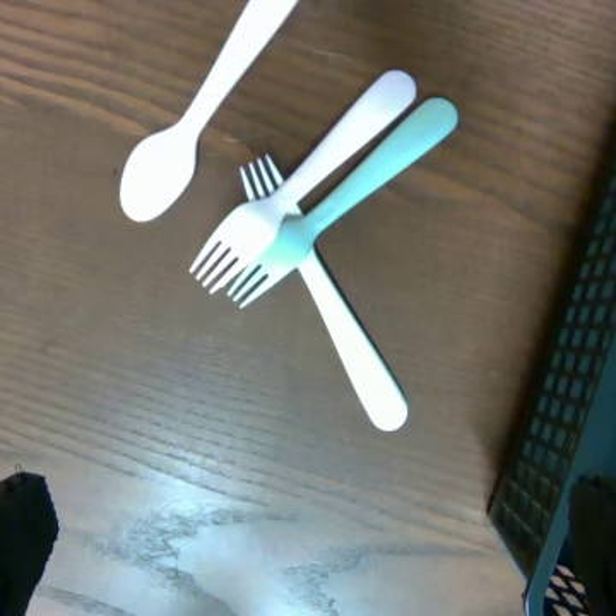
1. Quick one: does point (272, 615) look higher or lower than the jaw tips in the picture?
lower
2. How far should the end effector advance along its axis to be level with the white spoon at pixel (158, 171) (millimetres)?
about 226 mm
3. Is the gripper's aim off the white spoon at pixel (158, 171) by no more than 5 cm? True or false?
false
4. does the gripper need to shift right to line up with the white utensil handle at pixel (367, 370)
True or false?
true
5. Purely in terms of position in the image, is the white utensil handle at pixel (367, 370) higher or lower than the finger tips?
higher
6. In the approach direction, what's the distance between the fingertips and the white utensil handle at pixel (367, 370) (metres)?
about 0.188 m
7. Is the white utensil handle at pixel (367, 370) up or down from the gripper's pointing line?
down
